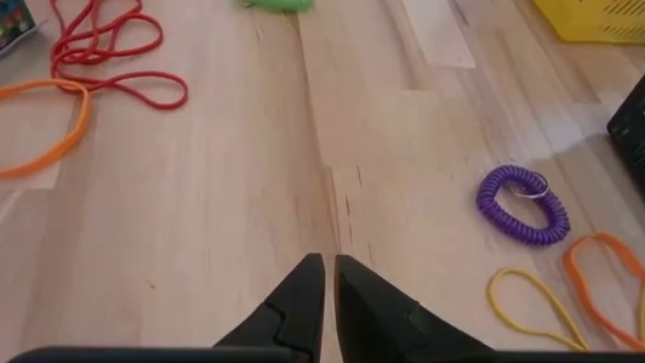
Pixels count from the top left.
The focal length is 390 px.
If the robot grabbed at the view's centre and missed the purple coil, which way should the next attempt move, right or left?
=> right
To push the purple coil out of the shot without it ever being centred, should the camera turn right or left?
=> left
Should a planner that only sees the left half of the picture be able to grasp the yellow basket seen at (x=609, y=11)?
=> no
